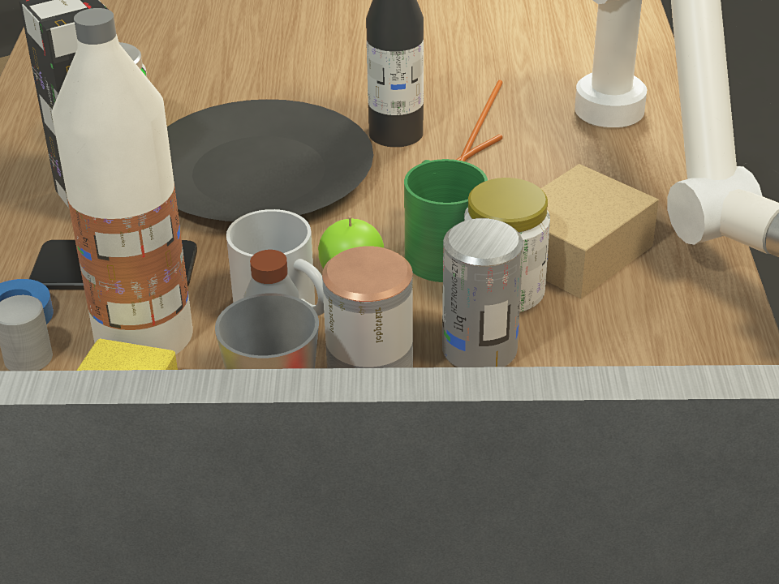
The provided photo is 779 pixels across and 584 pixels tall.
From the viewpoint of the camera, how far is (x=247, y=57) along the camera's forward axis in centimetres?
164.3

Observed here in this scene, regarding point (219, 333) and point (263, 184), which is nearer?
point (219, 333)

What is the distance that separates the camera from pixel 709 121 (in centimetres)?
124.0

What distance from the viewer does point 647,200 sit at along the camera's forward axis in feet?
4.214

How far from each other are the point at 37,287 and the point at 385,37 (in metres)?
0.435

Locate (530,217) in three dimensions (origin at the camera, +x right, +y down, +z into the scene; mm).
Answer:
(122, -64, 1178)

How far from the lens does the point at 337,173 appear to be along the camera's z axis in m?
1.415

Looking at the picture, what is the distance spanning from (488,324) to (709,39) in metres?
0.354

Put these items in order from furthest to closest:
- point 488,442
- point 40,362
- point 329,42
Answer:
point 329,42
point 40,362
point 488,442

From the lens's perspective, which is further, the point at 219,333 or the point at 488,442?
the point at 219,333

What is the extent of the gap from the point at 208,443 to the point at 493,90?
42.38 inches

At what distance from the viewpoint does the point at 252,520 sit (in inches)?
22.33

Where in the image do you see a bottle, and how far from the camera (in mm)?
(121, 192), 1081 mm

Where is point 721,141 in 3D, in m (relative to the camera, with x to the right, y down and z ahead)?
(0.302, -0.137, 1.238)

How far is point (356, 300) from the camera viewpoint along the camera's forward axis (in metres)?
1.086

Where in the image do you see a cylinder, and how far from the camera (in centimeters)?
(23, 334), 115.6 centimeters

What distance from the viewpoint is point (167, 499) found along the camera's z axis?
0.560 m

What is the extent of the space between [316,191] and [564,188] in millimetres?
259

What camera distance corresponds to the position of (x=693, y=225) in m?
1.236
